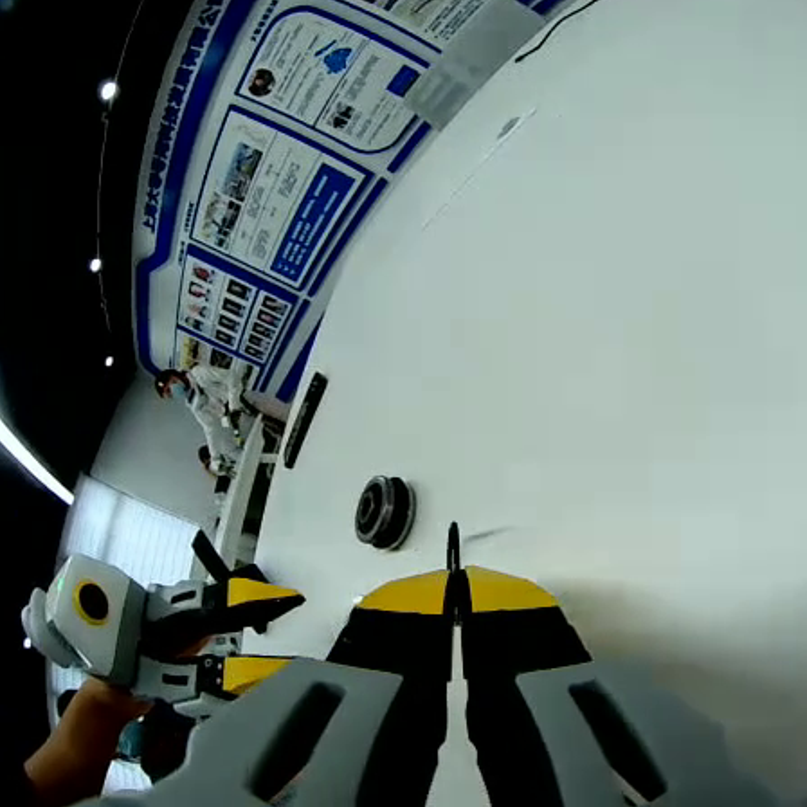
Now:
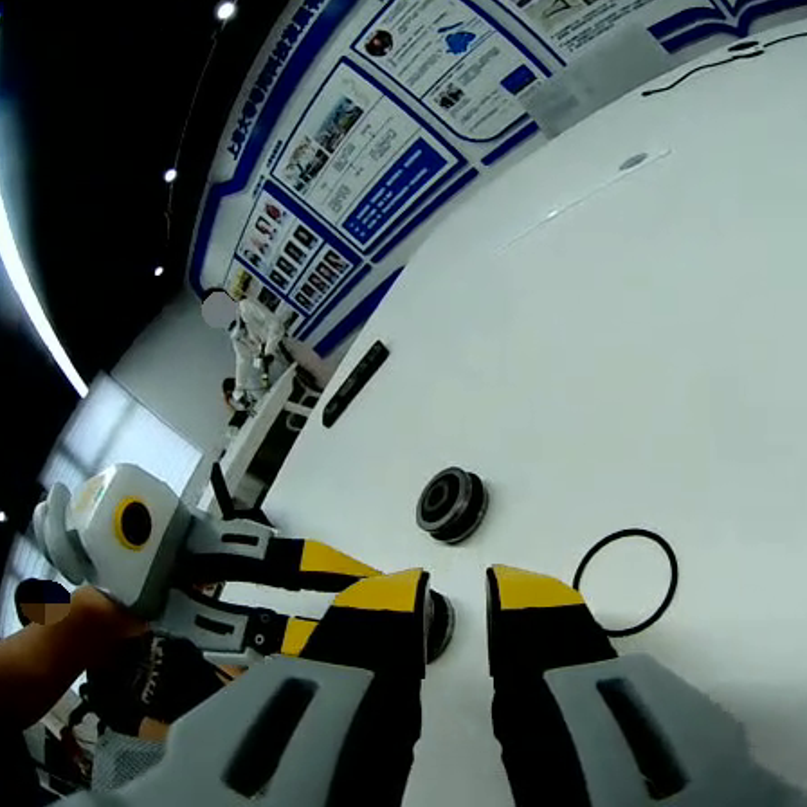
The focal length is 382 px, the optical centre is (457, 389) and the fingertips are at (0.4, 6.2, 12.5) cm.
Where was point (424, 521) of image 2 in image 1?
[361, 533]
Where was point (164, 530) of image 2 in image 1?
[123, 604]
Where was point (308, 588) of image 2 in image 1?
[250, 624]
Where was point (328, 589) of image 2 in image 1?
[267, 621]
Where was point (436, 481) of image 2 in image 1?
[365, 493]
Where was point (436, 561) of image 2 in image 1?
[385, 568]
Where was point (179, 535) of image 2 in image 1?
[138, 607]
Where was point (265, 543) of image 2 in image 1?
[201, 593]
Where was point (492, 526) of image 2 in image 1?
[422, 524]
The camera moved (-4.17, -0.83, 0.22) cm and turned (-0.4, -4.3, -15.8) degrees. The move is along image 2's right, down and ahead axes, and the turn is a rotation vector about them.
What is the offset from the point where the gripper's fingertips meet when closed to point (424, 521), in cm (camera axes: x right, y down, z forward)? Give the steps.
Match in image 1: (361, 533)
Lens distortion: too large to triangulate
Estimated depth ≈ 20.9 cm
Right of the camera ≈ -1.9 cm
Down from the camera ≈ 7.6 cm
From the fingertips = (right, down, depth) − fingertips = (-1.9, 7.6, 20.9) − (0.4, 6.2, 12.5) = (-2.3, 1.4, 8.4) cm
Between the fingers? no
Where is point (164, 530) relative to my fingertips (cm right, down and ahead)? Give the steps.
Match in image 1: (123, 604)
Lens distortion: too large to triangulate
Estimated depth ≈ 13.8 cm
Right of the camera ≈ -14.5 cm
Down from the camera ≈ 7.0 cm
From the fingertips = (right, down, depth) − fingertips = (-14.5, 7.0, 13.8) − (0.4, 6.2, 12.5) = (-14.9, 0.8, 1.3) cm
Between the fingers? no
